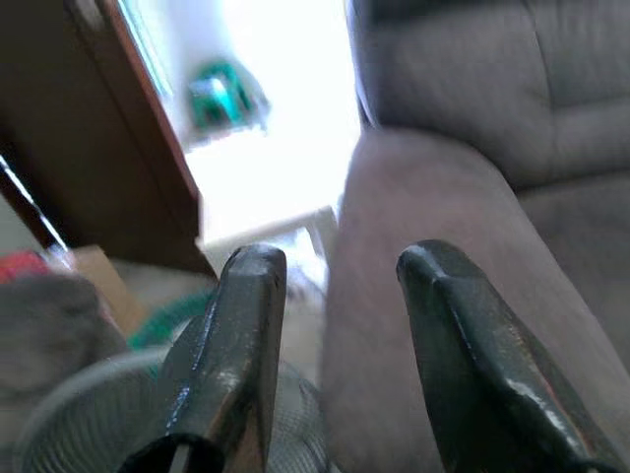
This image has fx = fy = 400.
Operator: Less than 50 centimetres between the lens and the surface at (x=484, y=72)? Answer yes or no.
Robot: No
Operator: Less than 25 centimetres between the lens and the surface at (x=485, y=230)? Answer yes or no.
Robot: No
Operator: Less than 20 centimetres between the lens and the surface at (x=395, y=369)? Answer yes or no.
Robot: No
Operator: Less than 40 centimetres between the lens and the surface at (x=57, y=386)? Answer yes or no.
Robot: No
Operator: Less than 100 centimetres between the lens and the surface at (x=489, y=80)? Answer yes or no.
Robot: Yes
